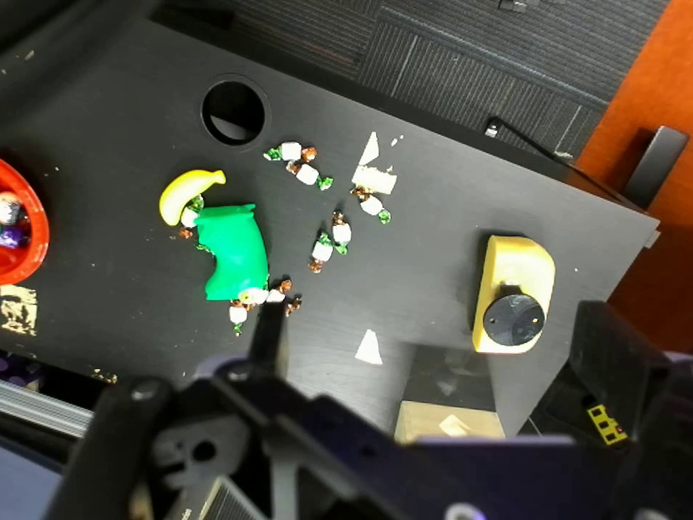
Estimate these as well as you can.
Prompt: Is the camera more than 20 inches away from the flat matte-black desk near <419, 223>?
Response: Yes.

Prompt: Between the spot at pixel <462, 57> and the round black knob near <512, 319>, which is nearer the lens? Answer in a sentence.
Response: Of the round black knob near <512, 319> and the spot at pixel <462, 57>, the lower depth value goes to the round black knob near <512, 319>.

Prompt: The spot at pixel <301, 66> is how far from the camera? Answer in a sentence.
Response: The range from the camera to the spot at pixel <301, 66> is 24.8 inches.

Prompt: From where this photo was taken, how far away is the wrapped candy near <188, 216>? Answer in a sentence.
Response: From the lens, the wrapped candy near <188, 216> is about 25.5 inches away.

